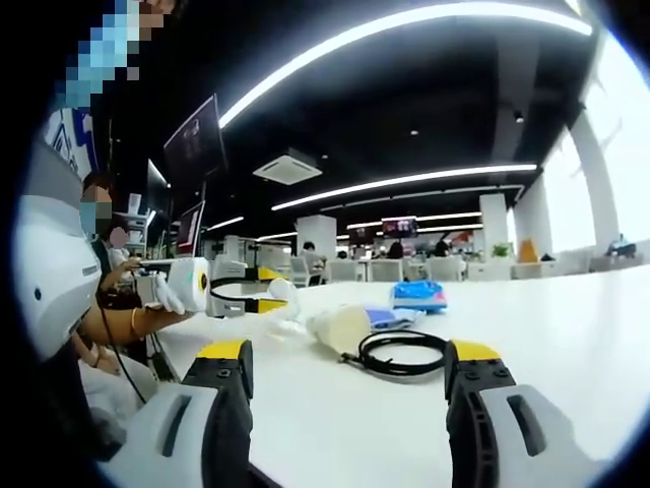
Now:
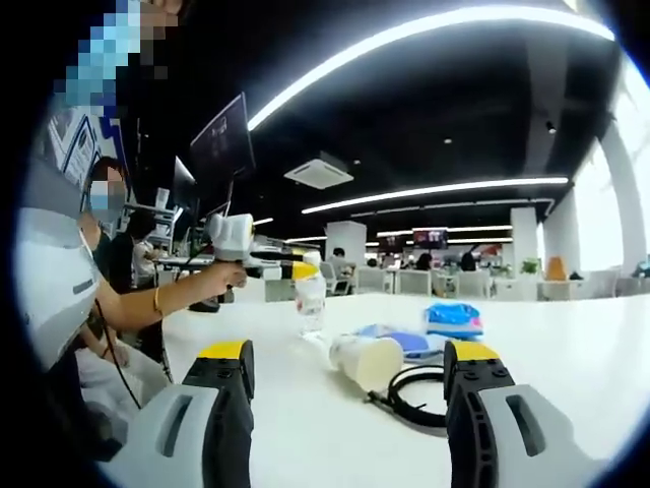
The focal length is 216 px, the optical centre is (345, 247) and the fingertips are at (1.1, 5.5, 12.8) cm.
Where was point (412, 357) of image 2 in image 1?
[381, 327]
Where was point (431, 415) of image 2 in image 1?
[398, 365]
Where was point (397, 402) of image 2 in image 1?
[367, 359]
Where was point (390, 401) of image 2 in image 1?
[361, 359]
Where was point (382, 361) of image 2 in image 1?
[350, 326]
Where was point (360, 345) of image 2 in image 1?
[329, 314]
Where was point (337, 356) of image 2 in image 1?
[312, 326]
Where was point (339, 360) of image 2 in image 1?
[314, 330]
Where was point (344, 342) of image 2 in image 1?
[317, 314]
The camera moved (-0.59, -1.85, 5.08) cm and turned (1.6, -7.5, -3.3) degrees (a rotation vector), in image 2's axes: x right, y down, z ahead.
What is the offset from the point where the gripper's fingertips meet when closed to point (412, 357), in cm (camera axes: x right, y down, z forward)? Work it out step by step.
Same point in image 1: (381, 327)
Lens distortion: too large to triangulate
Depth ≈ 31.9 cm
Right of the camera ≈ 11.3 cm
Down from the camera ≈ 18.7 cm
From the fingertips = (right, down, depth) − fingertips = (11.3, 18.7, 31.9) − (1.1, 5.5, 12.8) = (10.2, 13.2, 19.1) cm
Would closing now pinch that exact spot? no
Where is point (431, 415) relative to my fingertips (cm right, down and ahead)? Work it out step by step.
Same point in image 1: (398, 365)
Lens distortion: too large to triangulate
Depth ≈ 15.0 cm
Right of the camera ≈ 8.3 cm
Down from the camera ≈ 16.4 cm
From the fingertips = (right, down, depth) − fingertips = (8.3, 16.4, 15.0) − (1.1, 5.5, 12.8) = (7.2, 10.9, 2.2) cm
Would closing now pinch that exact spot? no
